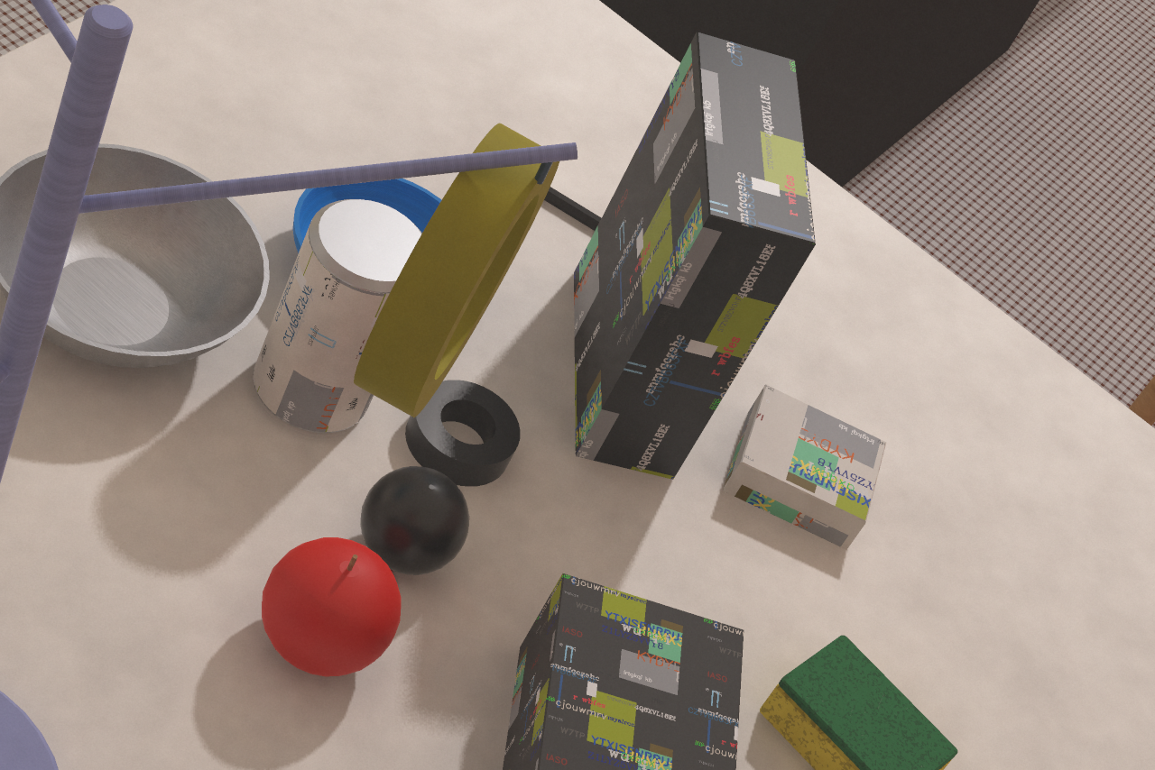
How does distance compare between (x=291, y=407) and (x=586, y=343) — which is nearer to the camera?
(x=291, y=407)

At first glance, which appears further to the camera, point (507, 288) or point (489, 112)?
point (489, 112)

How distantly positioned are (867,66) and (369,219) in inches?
47.17

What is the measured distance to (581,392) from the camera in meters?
1.365

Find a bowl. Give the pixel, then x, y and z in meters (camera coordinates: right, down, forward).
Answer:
(143, 264), at (-0.242, -0.067, 1.319)

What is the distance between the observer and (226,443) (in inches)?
49.67

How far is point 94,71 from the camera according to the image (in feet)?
2.417

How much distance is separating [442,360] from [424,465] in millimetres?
434

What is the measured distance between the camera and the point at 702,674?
1.182 m

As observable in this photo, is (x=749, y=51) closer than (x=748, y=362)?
Yes

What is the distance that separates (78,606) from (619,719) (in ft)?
0.886

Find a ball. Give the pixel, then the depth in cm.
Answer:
(415, 519), 120.6 cm

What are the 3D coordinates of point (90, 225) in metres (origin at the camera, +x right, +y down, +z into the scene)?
(-0.270, -0.088, 1.315)

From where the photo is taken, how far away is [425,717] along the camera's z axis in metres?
1.189

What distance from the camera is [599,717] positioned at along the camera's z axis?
1141 mm

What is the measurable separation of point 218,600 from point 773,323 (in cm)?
44.6

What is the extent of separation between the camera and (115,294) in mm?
1298

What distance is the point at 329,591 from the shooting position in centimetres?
114.2

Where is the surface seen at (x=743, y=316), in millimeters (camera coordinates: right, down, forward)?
(89, -36, 1264)
